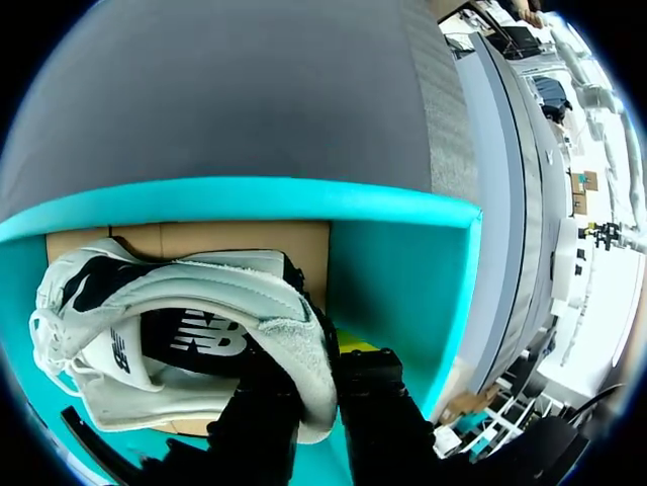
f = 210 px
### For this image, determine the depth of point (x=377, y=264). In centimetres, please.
Approximately 11.7 centimetres.

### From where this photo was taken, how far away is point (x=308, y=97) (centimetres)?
It's 16.8 centimetres away.

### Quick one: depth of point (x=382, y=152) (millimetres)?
Close to 198 millimetres.

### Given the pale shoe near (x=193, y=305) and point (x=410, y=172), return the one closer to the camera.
The nearer one is the pale shoe near (x=193, y=305).

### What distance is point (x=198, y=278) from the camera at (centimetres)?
The depth is 7.6 centimetres.

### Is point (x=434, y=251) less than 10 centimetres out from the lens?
yes

